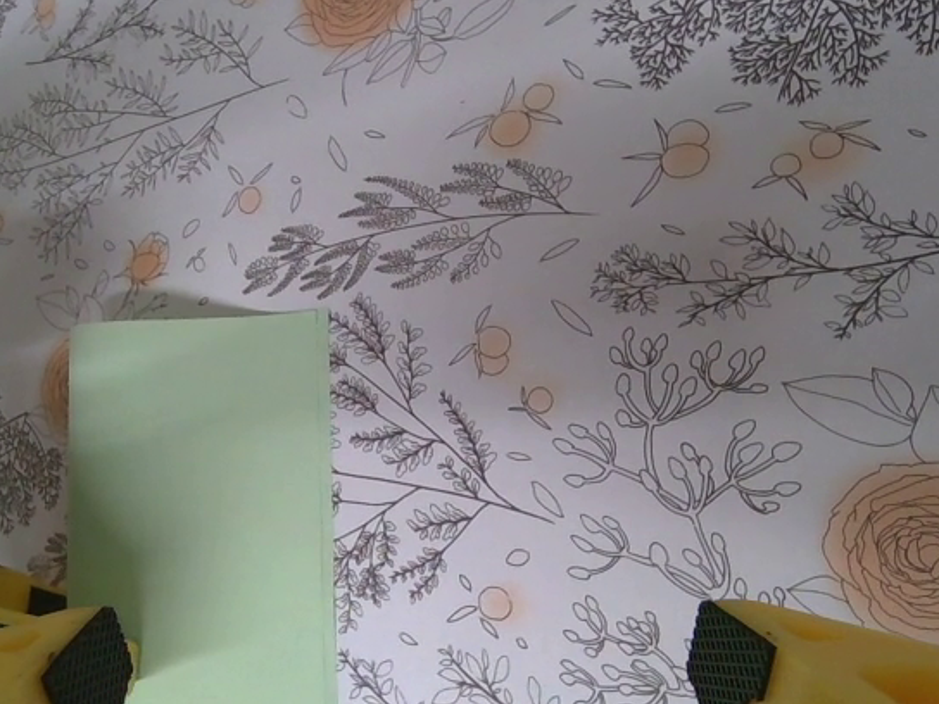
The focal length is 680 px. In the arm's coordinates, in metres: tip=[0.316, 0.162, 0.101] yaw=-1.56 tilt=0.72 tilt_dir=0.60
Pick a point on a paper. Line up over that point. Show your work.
Paper: at (199, 518)
Where the gripper would land: (559, 561)
Gap right in the picture ≈ -0.117 m
Gap up in the picture ≈ 0.009 m
Picture right, in the arm's axes = (cos(yaw), sin(yaw)) = (cos(-1.56), sin(-1.56)) = (0.011, -1.000)
Picture up, in the arm's axes = (-sin(yaw), cos(yaw)) = (1.000, 0.011)
Move = gap right · picture right + gap up · picture up = -0.117 · (0.011, -1.000) + 0.009 · (1.000, 0.011) = (0.008, 0.117) m
Target = tip + move = (0.316, 0.162) + (0.008, 0.117) = (0.324, 0.279) m
Length of the move = √(0.008² + 0.117²) = 0.117 m
Already lined up (within 0.02 m)? 0.117 ≥ 0.02, so no
